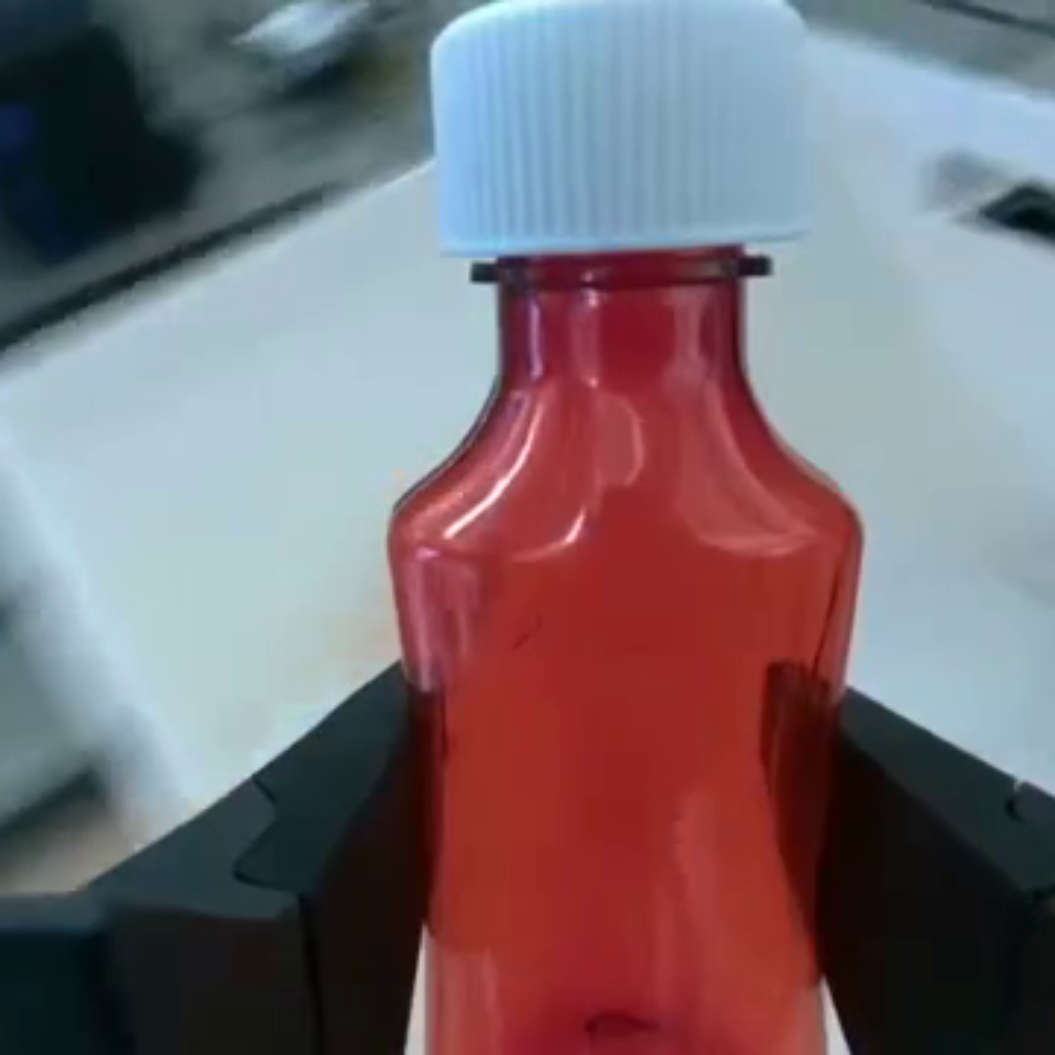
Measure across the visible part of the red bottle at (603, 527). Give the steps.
Actual size ≈ 4.3 cm
Opposite edges: (391, 527), (860, 527)
Size in the image = 860 - 391 = 469 px
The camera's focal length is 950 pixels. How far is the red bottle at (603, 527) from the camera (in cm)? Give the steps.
Depth = focal length · actual size / size in the image = 950 · 4.3 / 469 = 8.7 cm
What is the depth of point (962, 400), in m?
0.438
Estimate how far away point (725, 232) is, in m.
0.078
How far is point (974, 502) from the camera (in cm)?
46.2
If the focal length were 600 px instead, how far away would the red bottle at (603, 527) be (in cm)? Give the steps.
Depth = focal length · actual size / size in the image = 600 · 4.3 / 469 = 5.5 cm
